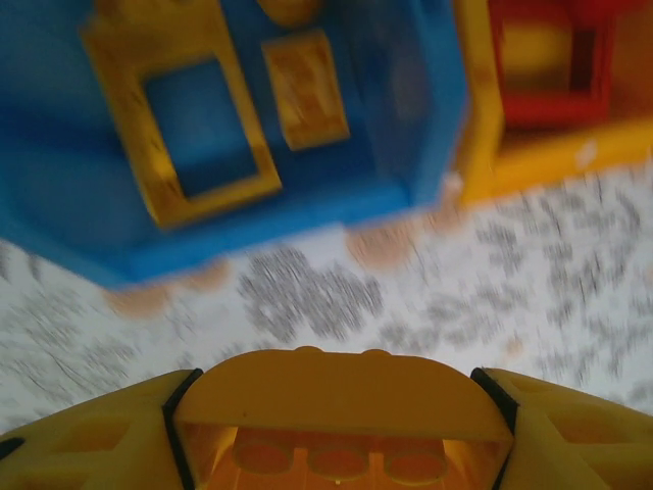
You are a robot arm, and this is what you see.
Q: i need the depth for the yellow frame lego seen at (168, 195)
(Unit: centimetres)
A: 21.1 cm
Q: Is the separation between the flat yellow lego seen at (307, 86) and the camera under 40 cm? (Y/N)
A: Y
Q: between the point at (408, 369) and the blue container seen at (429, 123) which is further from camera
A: the blue container seen at (429, 123)
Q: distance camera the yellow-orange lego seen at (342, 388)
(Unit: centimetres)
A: 8.1 cm
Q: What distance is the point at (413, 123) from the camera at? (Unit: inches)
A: 5.7 in
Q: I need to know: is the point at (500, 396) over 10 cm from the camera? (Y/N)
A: N
